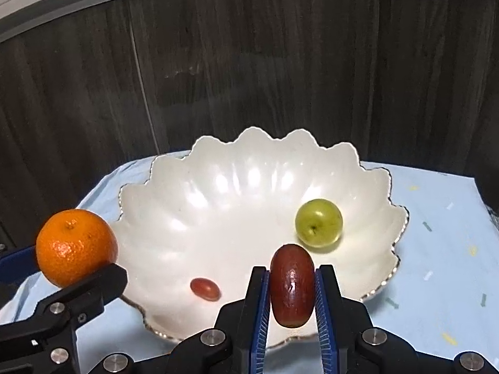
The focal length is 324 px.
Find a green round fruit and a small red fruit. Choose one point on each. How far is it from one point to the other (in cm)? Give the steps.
Green round fruit: pixel (318, 223), depth ≈ 30.3 cm
Small red fruit: pixel (203, 289), depth ≈ 27.5 cm
Gap across the image ≈ 12.0 cm
Depth gap = 30.3 - 27.5 = 2.8 cm
Distance = sqrt(gap across the image^2 + depth gap^2) = sqrt(12.0^2 + 2.8^2) = 12.3 cm
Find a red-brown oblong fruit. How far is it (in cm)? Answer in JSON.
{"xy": [293, 285], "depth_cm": 11.3}
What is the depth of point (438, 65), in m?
0.446
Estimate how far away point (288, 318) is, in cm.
11.2
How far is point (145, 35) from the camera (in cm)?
42.2
